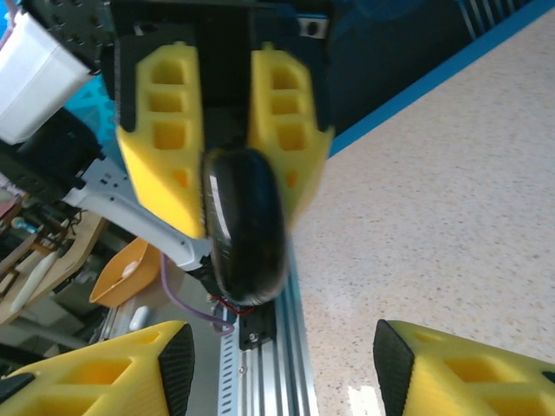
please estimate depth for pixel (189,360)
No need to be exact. Approximately 9 centimeters.
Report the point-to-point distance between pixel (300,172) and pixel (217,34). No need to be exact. 7 centimeters or so.
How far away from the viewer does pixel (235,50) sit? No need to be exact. The camera is 14 centimeters from pixel (235,50).
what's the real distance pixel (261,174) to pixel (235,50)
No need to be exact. approx 8 centimeters
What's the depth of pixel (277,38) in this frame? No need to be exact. 12 centimeters or so.
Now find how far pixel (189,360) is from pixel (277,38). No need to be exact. 11 centimeters or so.
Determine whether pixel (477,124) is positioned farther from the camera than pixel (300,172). Yep.
